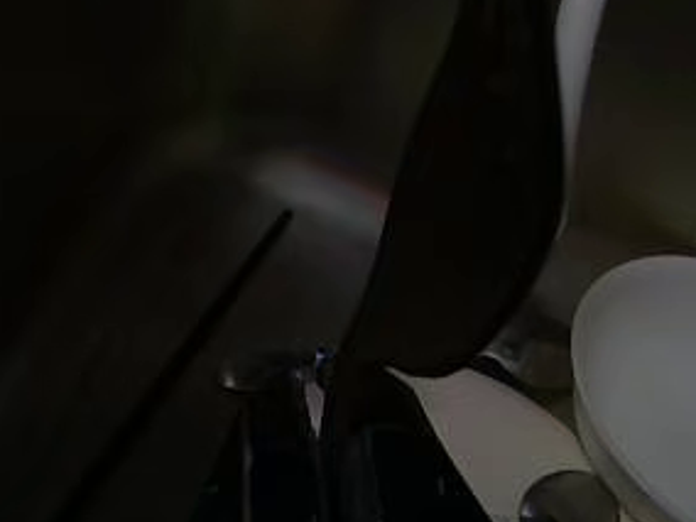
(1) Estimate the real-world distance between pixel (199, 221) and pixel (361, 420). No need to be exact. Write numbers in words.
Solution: Thirteen inches.
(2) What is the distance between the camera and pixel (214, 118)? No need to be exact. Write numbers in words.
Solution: Seventeen inches.
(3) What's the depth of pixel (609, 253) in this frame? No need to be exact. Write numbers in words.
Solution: Seventeen inches.
